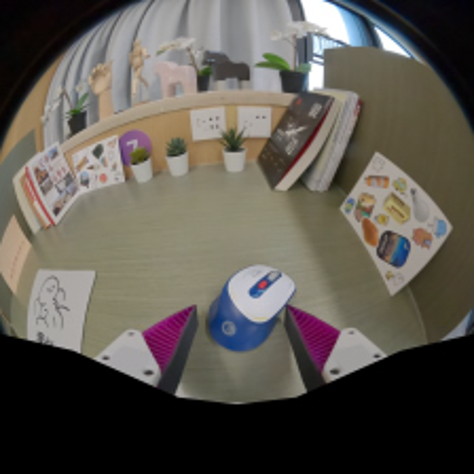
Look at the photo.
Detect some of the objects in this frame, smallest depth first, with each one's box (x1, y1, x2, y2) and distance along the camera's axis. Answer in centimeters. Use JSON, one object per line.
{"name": "blue and white device", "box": [207, 265, 296, 351], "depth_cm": 14.3}
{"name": "book", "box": [258, 93, 341, 190], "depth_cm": 30.6}
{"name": "book", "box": [300, 89, 362, 193], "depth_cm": 35.1}
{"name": "purple round disc", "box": [118, 129, 152, 167], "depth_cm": 39.9}
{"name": "small potted succulent", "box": [131, 146, 152, 182], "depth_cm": 40.9}
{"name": "small potted succulent", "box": [165, 138, 188, 176], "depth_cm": 41.0}
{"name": "sticker sheet", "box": [72, 135, 125, 193], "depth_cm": 41.3}
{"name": "small potted succulent", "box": [220, 127, 245, 171], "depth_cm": 43.0}

